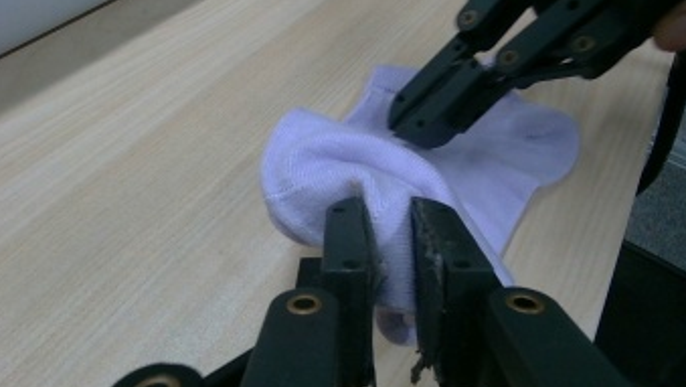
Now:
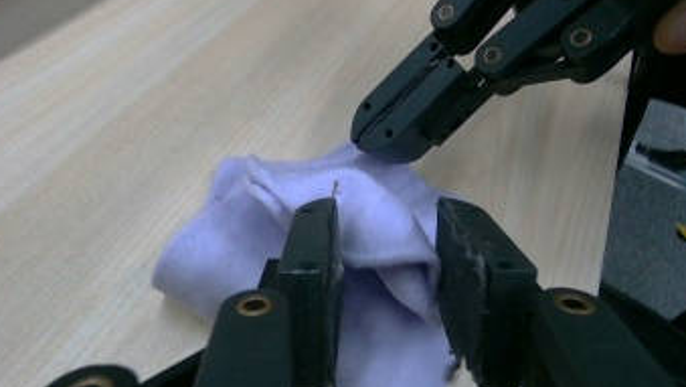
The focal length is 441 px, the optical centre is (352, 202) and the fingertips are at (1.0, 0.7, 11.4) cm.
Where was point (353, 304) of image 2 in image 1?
[446, 155]
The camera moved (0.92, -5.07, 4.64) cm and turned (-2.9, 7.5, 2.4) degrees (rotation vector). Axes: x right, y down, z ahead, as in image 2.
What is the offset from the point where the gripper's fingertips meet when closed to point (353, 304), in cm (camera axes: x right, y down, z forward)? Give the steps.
In image 1: (446, 155)
Lens distortion: small
Corrected for the turn = (446, 155) rotated by (2.9, -7.5, -2.4) degrees = (385, 131)
Shift in y = 131 - 304 = -173 px
Pixels from centre = 131 - 202 = -71 px
Depth = (focal length * move down - pixels from centre * move ahead) / shift = (441 * (-5.07) - (-71) * 4.64) / (-173) = (-2235.87 - (-329.44)) / (-173) = -1906.43 / (-173) = 11.0 cm
Right of the camera = (x - centre x) * depth / focal length = (353 - 352) * 11.0 / 441 = 0.0 cm
Down from the camera = (y - centre y) * depth / focal length = (304 - 202) * 11.0 / 441 = 2.5 cm
Offset = (right, down, depth) - fingertips = (0.0, 2.5, 11.0) - (1.0, 0.7, 11.4) = (-1.0, 1.8, -0.4) cm
If I closed now, would that point be between the fingertips? maybe
